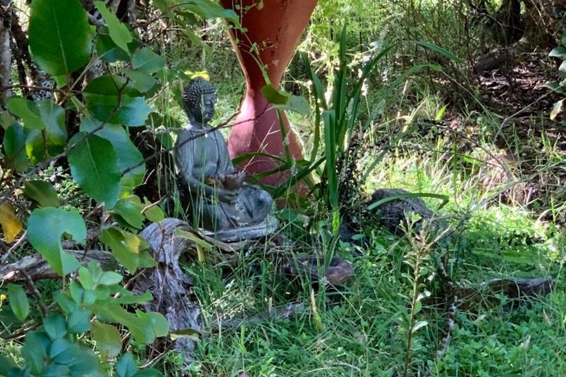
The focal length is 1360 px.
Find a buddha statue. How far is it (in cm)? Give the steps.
Pixel: (213, 170)
Edges: (184, 88), (234, 228)
Apparent span = √((234 - 184)² + (228 - 88)²) = 149 px
Real span ≈ 38.9 cm
Depth = focal length × real span / apparent span = 1360 × 38.9 / 149 = 355.1 cm
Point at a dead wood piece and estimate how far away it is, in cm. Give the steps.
Pixel: (170, 279)
Edges: (160, 221), (186, 361)
Apparent span = √((186 - 160)² + (361 - 221)²) = 142 px
Real span ≈ 32.0 cm
Depth = focal length × real span / apparent span = 1360 × 32.0 / 142 = 306.5 cm
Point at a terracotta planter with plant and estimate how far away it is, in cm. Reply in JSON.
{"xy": [267, 47], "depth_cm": 405.8}
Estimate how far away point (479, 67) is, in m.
5.283
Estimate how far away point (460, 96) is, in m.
5.142
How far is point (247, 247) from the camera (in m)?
3.479
